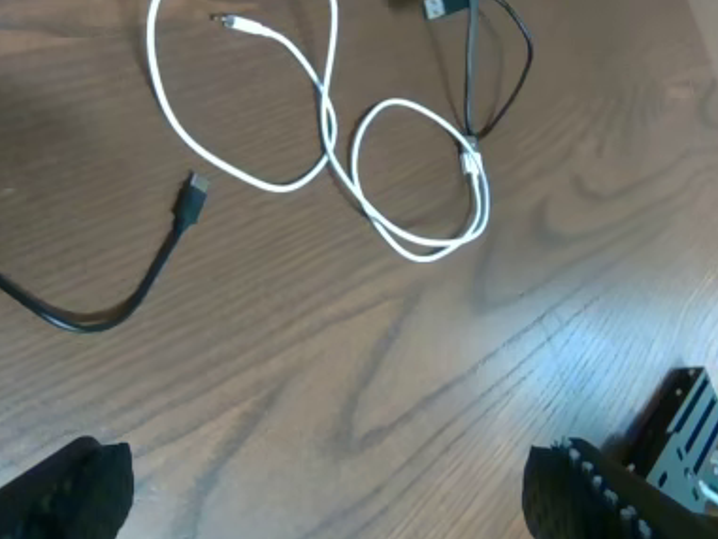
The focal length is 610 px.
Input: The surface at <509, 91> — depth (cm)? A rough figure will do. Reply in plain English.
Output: Relative to the camera, the surface at <509, 91> sits at a depth of 47cm.
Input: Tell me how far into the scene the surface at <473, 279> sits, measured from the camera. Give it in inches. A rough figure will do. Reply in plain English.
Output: From the viewpoint of this photo, the surface at <473, 279> is 16in away.
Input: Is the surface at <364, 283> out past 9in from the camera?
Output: Yes
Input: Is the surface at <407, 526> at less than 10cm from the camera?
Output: No
